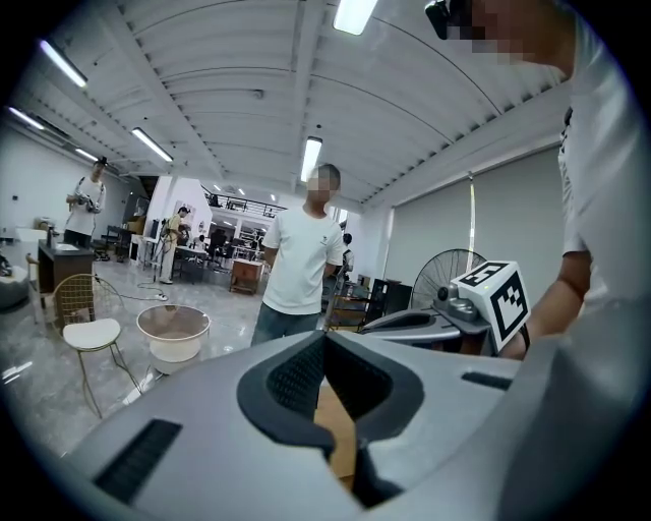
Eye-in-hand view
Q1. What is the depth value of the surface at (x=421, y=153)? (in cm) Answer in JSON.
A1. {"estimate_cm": 173.8}

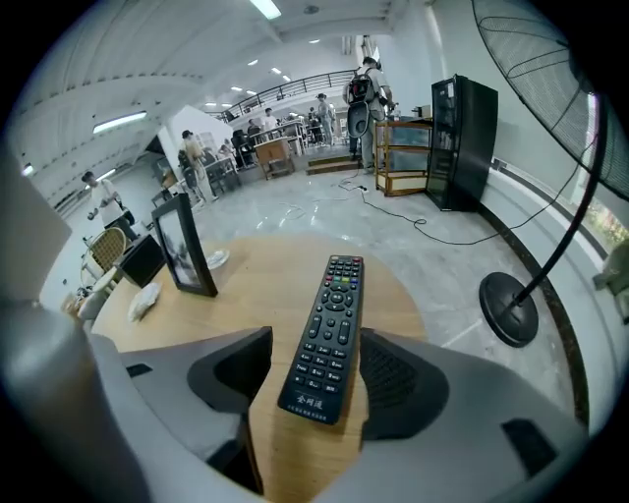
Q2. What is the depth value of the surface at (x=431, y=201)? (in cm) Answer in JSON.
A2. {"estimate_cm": 113.0}

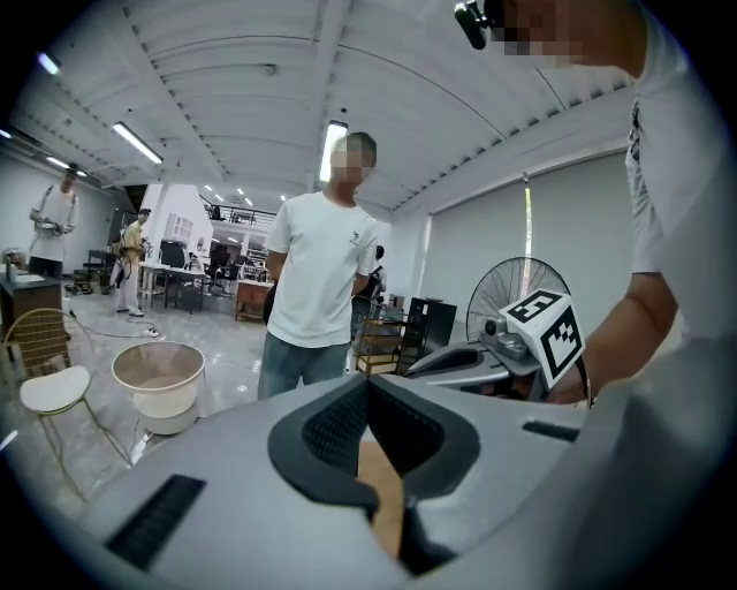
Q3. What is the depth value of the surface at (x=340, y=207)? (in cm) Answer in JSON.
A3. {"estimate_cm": 65.9}

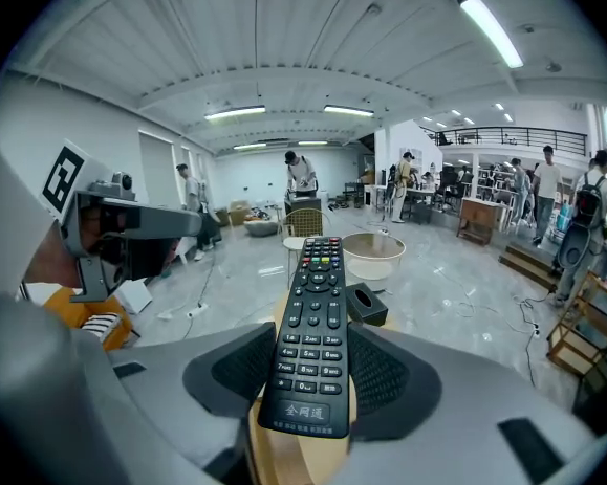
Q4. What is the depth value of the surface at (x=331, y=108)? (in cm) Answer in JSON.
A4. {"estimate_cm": 269.3}

